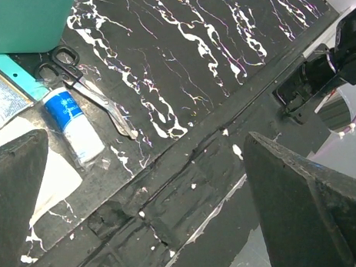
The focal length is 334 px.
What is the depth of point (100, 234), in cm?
35.3
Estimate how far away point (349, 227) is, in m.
0.071
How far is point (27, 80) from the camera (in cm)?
37.8
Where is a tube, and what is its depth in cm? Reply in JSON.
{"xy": [71, 125], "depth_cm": 35.5}
